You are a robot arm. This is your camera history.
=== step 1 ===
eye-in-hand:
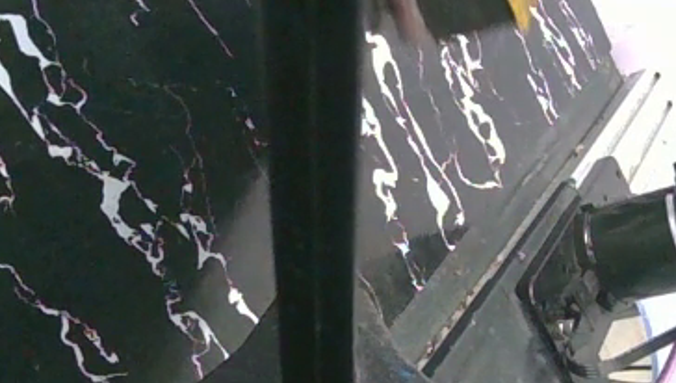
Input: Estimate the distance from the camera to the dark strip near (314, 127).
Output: 5.1 cm, roughly.
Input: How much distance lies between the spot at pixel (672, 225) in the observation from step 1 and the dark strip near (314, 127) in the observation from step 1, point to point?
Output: Estimated: 44.5 cm.
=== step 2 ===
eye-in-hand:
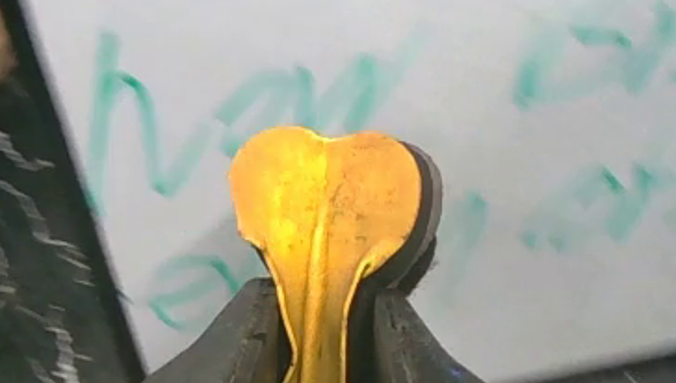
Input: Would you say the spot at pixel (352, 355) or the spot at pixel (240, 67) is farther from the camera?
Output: Farther: the spot at pixel (240, 67)
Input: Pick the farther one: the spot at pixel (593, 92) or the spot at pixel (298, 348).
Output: The spot at pixel (593, 92) is farther.
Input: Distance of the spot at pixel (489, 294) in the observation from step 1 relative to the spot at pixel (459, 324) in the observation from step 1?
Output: About 3.4 cm apart.
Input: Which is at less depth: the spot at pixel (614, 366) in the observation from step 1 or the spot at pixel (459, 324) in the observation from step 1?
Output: The spot at pixel (459, 324) in the observation from step 1 is closer.
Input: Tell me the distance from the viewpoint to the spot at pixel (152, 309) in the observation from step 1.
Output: The spot at pixel (152, 309) in the observation from step 1 sits about 25.1 cm away.
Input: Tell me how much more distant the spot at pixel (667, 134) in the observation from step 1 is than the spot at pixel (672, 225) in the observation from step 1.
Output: The spot at pixel (667, 134) in the observation from step 1 sits 26.9 cm further back.
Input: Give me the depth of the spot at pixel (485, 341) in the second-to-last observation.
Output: It's roughly 39.7 cm from the lens.
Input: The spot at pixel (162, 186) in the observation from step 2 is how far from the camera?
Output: Approximately 18.4 cm.
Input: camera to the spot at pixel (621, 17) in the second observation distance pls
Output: Estimated at 18.2 cm.
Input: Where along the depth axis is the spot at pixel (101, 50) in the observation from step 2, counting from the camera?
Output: That's 16.7 cm.
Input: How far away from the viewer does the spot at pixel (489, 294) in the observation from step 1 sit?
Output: I'd estimate 41.1 cm.
